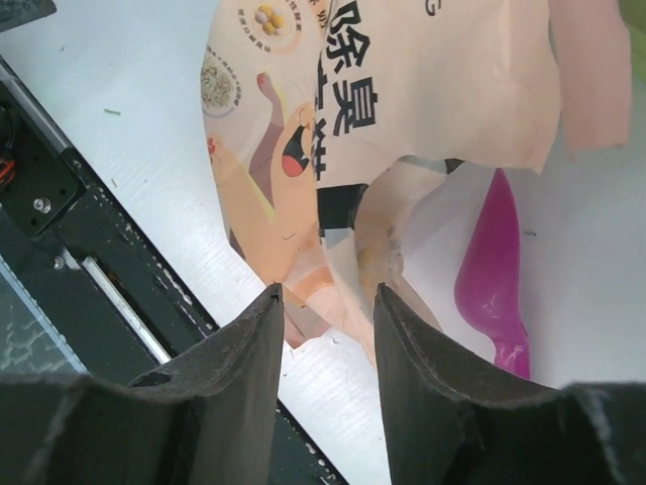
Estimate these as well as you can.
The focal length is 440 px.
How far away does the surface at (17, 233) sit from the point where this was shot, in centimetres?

The camera is 40.6 cm from the surface at (17, 233).

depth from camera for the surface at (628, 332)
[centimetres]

Somewhere near 31.4 cm.

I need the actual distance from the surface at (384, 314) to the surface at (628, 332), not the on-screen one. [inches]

approx 11.4 in

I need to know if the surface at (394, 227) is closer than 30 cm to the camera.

Yes.

